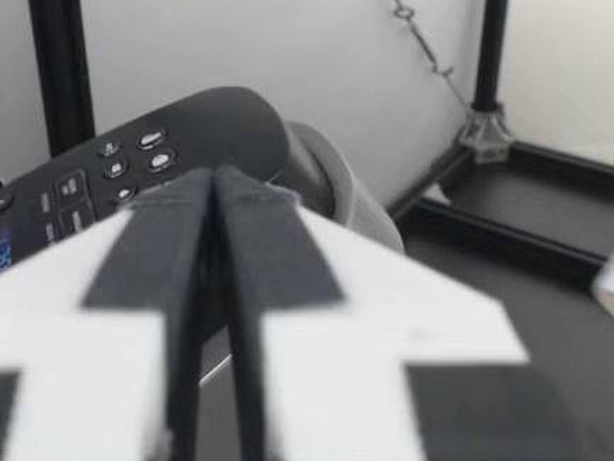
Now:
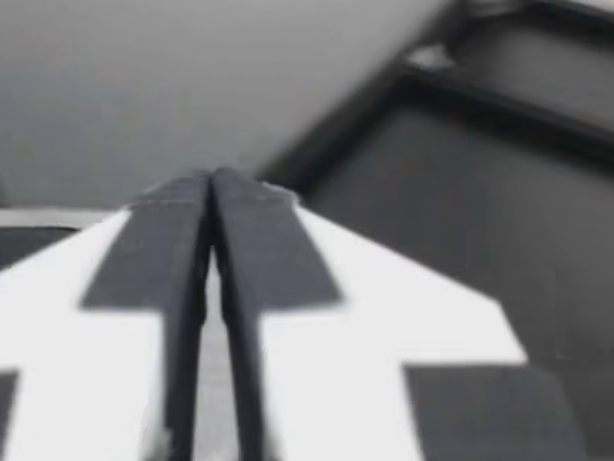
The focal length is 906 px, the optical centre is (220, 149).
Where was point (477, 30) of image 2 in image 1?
[477, 172]
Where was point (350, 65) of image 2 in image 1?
[374, 195]
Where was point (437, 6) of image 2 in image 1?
[441, 151]
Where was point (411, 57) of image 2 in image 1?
[426, 190]
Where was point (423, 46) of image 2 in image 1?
[434, 182]
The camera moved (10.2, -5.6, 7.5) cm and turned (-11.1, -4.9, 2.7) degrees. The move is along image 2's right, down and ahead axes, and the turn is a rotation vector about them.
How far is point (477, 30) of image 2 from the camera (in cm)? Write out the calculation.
Match in image 1: (477, 172)
Lens distortion: small
With the camera's turn undone = (477, 172) rotated by (11.1, 4.9, -2.7) degrees = (565, -22)
Shift in x = 565 - 477 = 88 px
Pixels from centre = 565 - 220 = 345 px
Depth = (focal length * move right - pixels from centre * move ahead) / shift = (906 * 10.2 - 345 * 7.5) / 88 = (9241.2 - 2587.5) / 88 = 6653.7 / 88 = 75.6 cm
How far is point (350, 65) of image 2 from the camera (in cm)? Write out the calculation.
Match in image 1: (374, 195)
Lens distortion: small
With the camera's turn undone = (374, 195) rotated by (11.1, 4.9, -2.7) degrees = (455, 8)
Shift in x = 455 - 350 = 105 px
Pixels from centre = 455 - 220 = 235 px
Depth = (focal length * move right - pixels from centre * move ahead) / shift = (906 * 10.2 - 235 * 7.5) / 105 = (9241.2 - 1762.5) / 105 = 7478.7 / 105 = 71.2 cm
